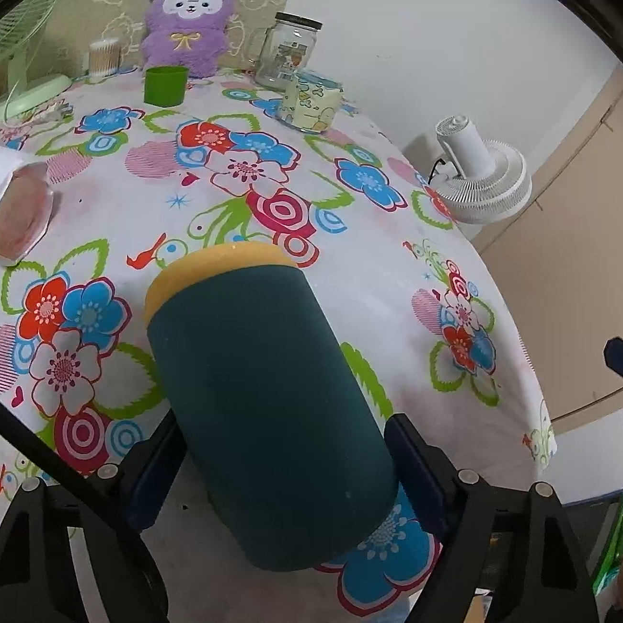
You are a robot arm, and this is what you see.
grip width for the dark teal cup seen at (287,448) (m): 0.06
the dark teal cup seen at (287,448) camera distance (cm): 8
